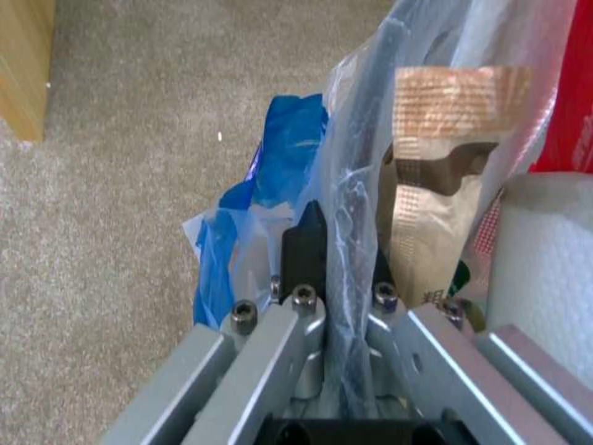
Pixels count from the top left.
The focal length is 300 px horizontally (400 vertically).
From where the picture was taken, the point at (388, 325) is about 4 inches away.
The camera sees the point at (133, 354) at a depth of 13 inches.
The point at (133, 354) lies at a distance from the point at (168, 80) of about 12 inches.
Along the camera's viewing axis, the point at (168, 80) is 18 inches out.
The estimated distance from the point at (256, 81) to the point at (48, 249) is 13 inches.
